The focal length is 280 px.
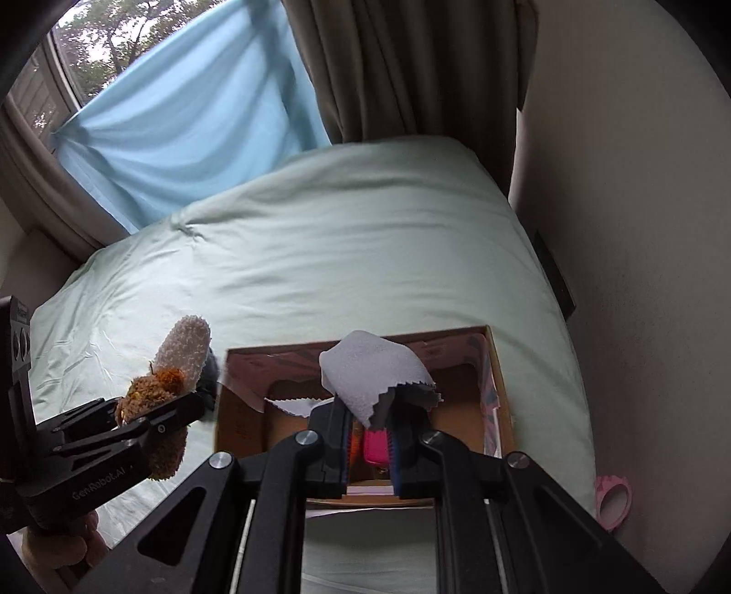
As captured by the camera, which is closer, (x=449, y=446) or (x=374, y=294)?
(x=449, y=446)

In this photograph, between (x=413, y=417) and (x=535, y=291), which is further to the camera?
(x=535, y=291)

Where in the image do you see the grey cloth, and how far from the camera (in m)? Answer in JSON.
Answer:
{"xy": [370, 370], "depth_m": 0.099}

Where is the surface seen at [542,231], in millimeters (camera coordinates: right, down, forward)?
(486, -220, 638)

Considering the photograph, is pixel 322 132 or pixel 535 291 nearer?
pixel 535 291

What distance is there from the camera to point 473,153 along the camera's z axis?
58.1 cm

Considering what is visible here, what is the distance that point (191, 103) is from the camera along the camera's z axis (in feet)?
2.065

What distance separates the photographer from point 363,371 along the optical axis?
0.100m

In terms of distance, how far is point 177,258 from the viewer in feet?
2.087

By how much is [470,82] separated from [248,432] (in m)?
0.896

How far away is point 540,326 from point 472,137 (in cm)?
61.0

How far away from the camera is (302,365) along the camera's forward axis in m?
0.347

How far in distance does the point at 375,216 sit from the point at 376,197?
5.8 centimetres

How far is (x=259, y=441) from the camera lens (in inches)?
13.27

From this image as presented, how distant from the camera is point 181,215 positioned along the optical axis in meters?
0.696

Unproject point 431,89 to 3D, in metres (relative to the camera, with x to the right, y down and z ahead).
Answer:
(0.175, -0.584, 0.551)

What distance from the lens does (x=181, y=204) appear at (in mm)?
978

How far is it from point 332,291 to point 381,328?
0.362ft
